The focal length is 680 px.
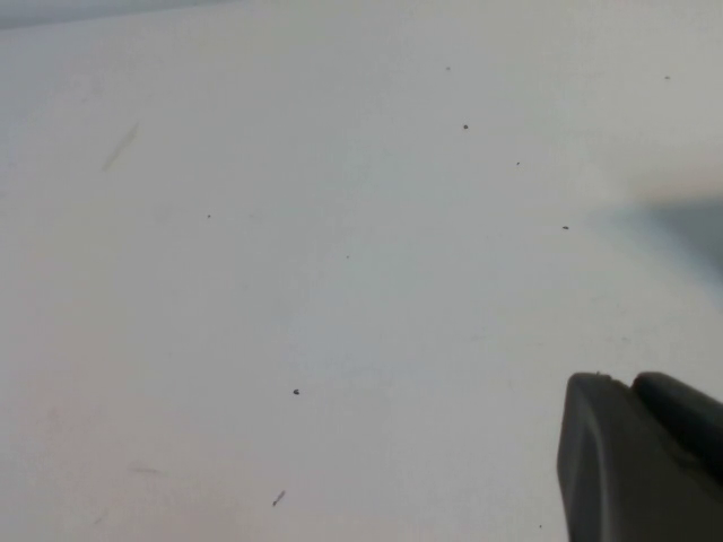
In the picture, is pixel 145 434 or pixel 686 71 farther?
pixel 686 71

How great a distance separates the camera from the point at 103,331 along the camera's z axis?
330 mm

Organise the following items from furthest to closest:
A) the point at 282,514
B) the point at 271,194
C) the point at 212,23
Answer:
1. the point at 212,23
2. the point at 271,194
3. the point at 282,514

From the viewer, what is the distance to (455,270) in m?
0.320

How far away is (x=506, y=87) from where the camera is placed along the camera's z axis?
0.425m

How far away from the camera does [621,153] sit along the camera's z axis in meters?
0.361

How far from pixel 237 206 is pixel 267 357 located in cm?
11.5

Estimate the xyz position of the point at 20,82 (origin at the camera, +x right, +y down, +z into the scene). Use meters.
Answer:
(-0.260, -0.153, 0.532)

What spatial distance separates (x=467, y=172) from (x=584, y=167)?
0.060m

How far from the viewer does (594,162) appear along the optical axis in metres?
0.360

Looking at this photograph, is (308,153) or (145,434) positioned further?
(308,153)

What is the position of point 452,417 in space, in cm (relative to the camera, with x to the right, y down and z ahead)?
(3.7, 5.3, 26.4)

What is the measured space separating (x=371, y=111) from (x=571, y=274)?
18.4 cm

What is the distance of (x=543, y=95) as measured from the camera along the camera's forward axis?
412 millimetres

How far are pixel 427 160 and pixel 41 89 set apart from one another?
318 millimetres

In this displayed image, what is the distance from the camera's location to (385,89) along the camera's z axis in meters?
0.447

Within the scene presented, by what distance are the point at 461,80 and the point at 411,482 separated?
0.925 ft

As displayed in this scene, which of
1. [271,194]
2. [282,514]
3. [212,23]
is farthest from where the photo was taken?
[212,23]

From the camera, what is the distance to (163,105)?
0.476 meters

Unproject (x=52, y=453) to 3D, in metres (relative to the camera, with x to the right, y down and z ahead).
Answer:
(-0.125, 0.071, 0.283)

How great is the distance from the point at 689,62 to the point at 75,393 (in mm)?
387

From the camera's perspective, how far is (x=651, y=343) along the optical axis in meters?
0.272

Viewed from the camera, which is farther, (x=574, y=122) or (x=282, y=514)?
(x=574, y=122)
